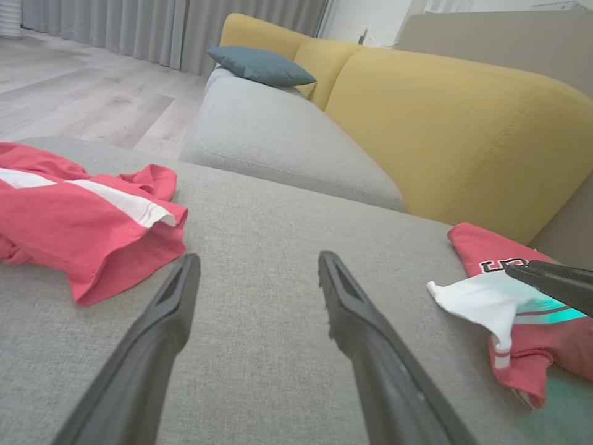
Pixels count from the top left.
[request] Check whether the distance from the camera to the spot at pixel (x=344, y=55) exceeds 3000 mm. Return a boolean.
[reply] false
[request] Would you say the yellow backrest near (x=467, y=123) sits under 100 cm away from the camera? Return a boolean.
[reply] true
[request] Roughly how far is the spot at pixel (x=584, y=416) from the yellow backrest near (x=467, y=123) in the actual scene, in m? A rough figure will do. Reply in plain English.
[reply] Straight-line distance, the spot at pixel (x=584, y=416) to the yellow backrest near (x=467, y=123): 0.61 m.
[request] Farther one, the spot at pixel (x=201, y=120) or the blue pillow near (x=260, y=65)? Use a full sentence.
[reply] Of the spot at pixel (x=201, y=120) and the blue pillow near (x=260, y=65), the more distant from the viewpoint is the blue pillow near (x=260, y=65).
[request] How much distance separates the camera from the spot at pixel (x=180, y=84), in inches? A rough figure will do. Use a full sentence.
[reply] Seen from the camera, the spot at pixel (x=180, y=84) lies at a depth of 105 in.
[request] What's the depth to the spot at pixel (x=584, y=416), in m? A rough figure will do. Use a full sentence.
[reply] The spot at pixel (x=584, y=416) lies at roughly 0.28 m from the camera.
